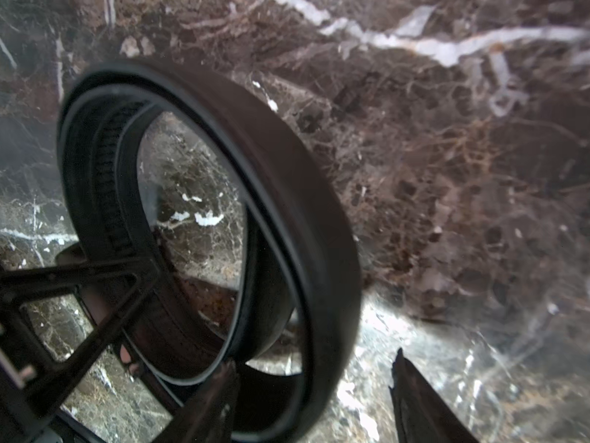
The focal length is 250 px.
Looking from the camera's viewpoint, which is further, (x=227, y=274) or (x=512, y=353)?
(x=227, y=274)

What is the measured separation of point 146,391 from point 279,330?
0.16 m

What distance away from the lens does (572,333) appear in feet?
0.28

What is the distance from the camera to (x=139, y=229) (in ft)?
0.55

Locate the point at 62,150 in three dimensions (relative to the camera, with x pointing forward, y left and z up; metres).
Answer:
(0.132, 0.115, 0.033)

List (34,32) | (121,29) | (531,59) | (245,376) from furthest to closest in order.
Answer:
(34,32) > (121,29) > (245,376) > (531,59)

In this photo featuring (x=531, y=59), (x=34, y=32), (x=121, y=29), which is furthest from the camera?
(x=34, y=32)

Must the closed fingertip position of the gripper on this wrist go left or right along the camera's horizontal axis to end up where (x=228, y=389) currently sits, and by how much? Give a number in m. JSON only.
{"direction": "left", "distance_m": 0.029}

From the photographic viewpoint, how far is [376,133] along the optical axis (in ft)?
0.34

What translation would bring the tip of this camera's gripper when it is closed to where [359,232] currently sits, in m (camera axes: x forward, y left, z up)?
(0.021, -0.023, 0.048)

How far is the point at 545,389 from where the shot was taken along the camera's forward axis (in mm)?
94

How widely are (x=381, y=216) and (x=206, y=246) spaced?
0.344 feet

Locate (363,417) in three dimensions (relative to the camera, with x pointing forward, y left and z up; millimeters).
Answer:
(133, -38, -101)

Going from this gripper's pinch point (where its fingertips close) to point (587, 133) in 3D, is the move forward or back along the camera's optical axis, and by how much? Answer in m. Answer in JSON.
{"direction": "back", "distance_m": 0.017}

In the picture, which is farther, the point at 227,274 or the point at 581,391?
the point at 227,274

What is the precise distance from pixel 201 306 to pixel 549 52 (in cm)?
20.1

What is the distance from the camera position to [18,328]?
112 mm

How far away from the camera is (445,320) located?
4.16 inches

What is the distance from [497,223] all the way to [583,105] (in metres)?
0.04

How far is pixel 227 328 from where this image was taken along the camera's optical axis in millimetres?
161

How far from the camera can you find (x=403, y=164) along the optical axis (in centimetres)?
10.2

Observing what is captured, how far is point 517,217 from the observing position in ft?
0.29

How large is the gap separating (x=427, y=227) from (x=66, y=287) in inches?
6.88

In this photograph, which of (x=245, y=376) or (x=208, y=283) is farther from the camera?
(x=208, y=283)

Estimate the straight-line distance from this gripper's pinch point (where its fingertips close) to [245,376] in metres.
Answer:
0.05

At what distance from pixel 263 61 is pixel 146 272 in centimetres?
13.3

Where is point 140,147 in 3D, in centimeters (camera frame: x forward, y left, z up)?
(16.2, 9.5, 4.2)
